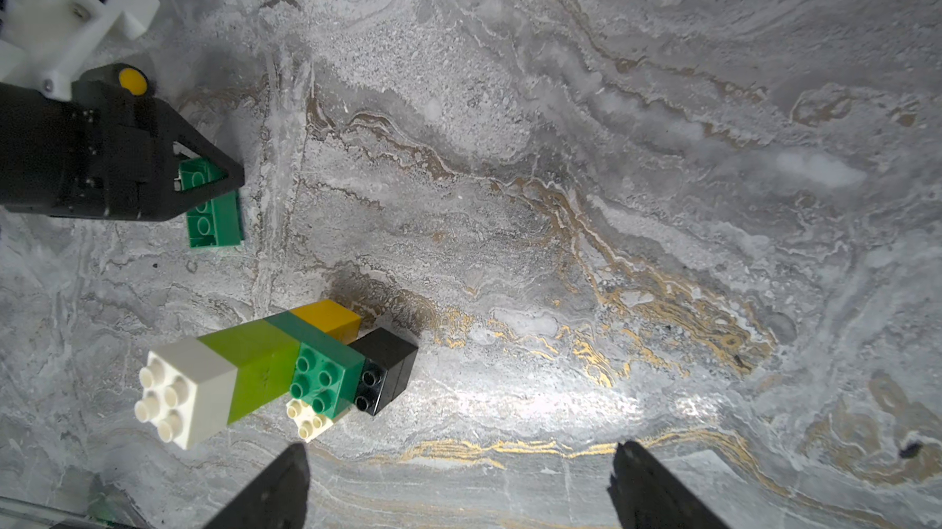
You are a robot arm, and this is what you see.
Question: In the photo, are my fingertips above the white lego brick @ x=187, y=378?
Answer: no

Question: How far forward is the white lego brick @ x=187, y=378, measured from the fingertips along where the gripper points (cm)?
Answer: 5.1 centimeters

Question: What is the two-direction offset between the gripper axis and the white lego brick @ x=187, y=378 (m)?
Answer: 0.120 meters left, 0.021 meters down

